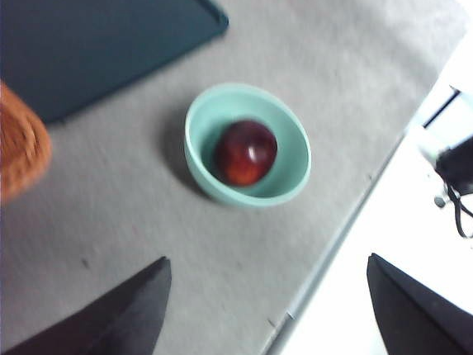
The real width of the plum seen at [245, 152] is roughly 2 inches.
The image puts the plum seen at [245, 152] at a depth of 13 inches.
